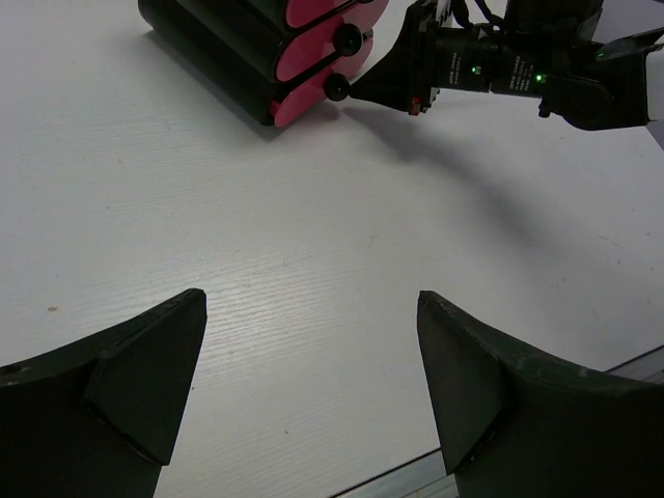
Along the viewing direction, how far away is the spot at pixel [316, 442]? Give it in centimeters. 33.8 cm
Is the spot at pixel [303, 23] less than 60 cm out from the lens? Yes
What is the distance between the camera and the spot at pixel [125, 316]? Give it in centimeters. 34.0 cm
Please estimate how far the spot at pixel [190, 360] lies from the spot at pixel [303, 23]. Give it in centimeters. 31.6 cm
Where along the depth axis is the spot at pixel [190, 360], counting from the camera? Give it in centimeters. 13.5 cm
